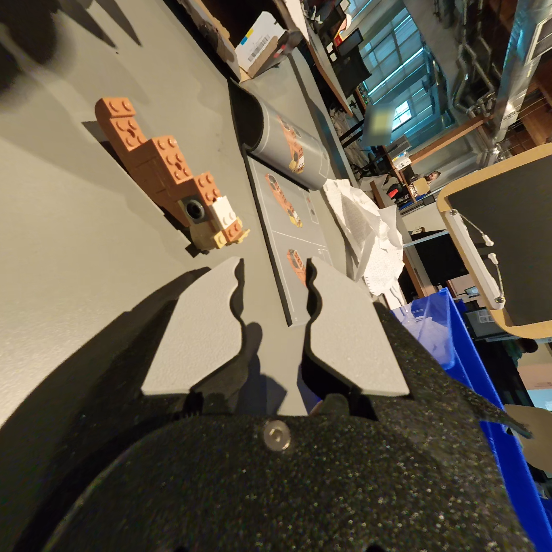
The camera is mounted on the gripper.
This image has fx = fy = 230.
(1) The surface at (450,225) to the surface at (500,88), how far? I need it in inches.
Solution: 231.0in.
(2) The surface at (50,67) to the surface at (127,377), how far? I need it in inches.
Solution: 6.9in.
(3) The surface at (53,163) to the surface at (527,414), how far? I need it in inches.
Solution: 82.0in.
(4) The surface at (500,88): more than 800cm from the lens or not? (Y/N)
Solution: N.
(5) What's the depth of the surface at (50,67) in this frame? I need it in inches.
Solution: 5.0in.
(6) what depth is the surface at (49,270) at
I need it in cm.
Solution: 9.6cm.
